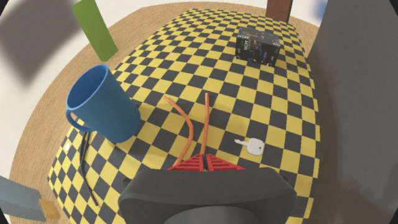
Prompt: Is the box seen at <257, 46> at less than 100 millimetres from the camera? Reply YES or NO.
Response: NO

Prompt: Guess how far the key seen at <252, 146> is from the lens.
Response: 192 millimetres

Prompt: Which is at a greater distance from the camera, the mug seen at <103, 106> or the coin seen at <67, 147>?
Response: The coin

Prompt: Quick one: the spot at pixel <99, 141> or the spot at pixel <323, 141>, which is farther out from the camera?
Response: The spot at pixel <323, 141>

